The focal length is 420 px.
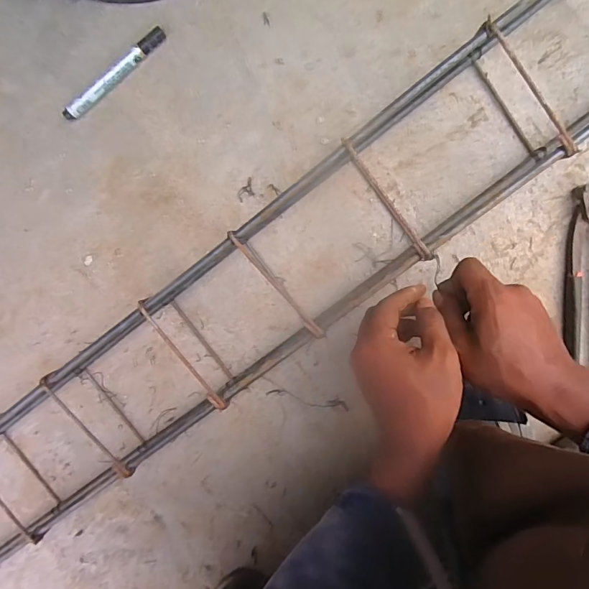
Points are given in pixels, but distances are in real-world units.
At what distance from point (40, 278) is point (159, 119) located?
24.6cm

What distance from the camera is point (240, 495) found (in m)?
0.540

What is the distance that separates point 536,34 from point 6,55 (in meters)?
0.581

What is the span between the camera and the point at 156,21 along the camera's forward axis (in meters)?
0.453

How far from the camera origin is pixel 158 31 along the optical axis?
453 mm

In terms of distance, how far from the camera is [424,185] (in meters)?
0.465

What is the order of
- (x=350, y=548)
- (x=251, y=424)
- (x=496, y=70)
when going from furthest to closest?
(x=251, y=424) > (x=496, y=70) > (x=350, y=548)

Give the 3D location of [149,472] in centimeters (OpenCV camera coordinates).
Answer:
(-18.6, 23.0, 53.7)

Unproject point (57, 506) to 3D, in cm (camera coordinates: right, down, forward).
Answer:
(-31.7, 28.3, 55.6)

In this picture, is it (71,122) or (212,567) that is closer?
(71,122)

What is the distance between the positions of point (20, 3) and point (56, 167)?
6.82 inches

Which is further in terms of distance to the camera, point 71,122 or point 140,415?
point 140,415

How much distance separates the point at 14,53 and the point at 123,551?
2.076 feet

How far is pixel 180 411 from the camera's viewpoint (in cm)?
51.8

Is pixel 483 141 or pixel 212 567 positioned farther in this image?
pixel 212 567

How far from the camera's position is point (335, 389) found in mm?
505

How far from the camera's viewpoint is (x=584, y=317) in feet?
1.531

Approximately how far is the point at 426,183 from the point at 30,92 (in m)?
0.461

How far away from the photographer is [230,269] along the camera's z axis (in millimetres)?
497

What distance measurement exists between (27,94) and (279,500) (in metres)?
0.572

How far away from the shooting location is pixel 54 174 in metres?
0.494

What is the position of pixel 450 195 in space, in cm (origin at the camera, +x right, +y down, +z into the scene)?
(17.4, -11.0, 46.5)

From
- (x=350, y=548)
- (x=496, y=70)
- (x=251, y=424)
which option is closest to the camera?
(x=350, y=548)
